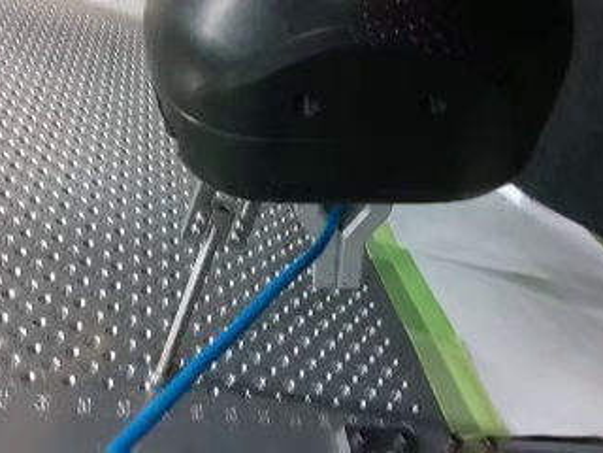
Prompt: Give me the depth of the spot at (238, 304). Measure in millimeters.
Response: 403mm.

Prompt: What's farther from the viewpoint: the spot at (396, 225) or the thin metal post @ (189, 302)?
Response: The spot at (396, 225).

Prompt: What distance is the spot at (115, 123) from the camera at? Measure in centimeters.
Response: 54.9cm.

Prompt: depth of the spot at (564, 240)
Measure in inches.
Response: 30.0in.

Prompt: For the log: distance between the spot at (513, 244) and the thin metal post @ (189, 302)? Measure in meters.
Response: 0.495m.

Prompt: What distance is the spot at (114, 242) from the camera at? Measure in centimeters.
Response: 40.8cm.

